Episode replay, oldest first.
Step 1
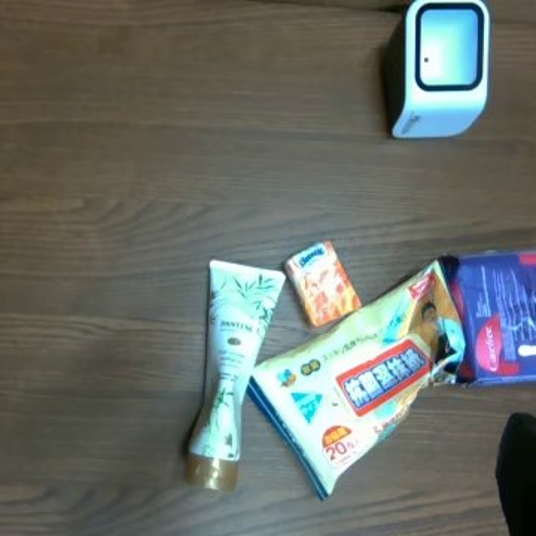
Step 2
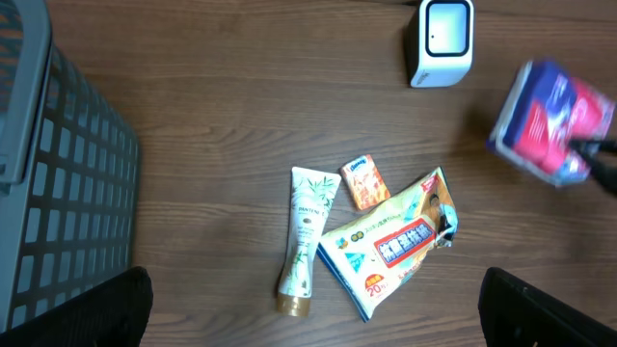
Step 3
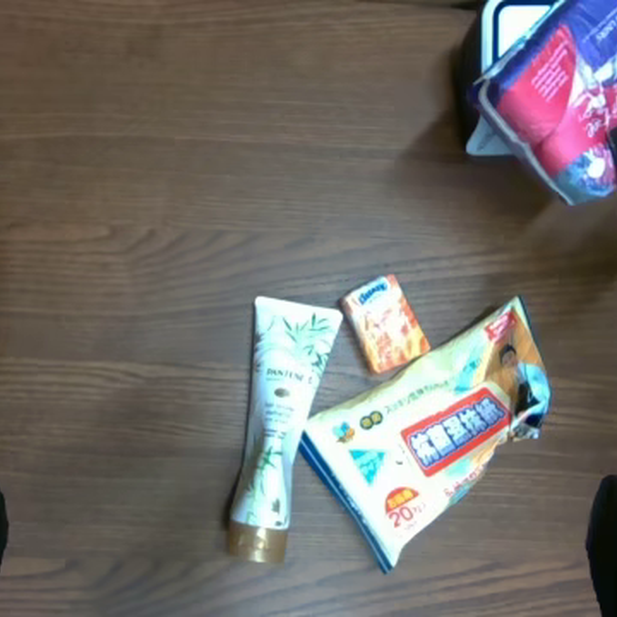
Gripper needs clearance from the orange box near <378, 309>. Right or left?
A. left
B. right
A. left
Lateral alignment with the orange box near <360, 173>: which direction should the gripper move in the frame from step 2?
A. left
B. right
B. right
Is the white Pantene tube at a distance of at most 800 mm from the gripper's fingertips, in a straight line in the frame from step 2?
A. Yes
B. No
A. Yes
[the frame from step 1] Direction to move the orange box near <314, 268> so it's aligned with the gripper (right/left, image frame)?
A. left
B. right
A. left
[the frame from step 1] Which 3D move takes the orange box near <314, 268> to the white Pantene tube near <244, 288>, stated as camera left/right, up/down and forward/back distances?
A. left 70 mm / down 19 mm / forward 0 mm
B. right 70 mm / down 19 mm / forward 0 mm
A. left 70 mm / down 19 mm / forward 0 mm
